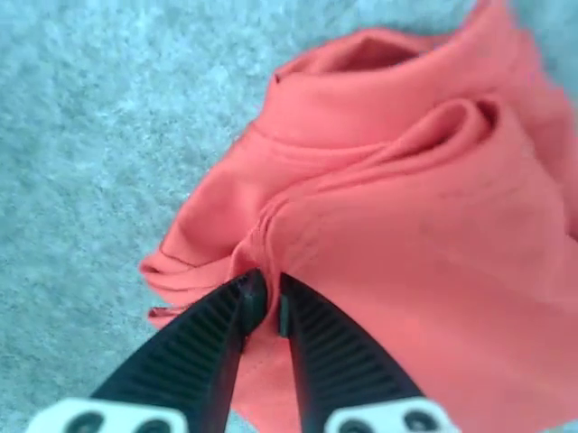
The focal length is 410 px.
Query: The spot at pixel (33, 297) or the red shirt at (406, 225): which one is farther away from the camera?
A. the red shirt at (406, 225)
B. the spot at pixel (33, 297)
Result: B
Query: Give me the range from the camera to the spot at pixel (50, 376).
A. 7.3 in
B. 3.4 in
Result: A
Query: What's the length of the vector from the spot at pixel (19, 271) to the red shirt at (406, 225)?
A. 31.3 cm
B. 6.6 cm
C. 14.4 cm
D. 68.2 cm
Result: C
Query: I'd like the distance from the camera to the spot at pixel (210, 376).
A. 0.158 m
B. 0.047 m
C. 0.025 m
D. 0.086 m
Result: D
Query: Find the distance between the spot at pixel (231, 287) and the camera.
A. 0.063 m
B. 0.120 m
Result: B
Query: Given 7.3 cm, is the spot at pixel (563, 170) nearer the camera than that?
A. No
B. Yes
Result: A
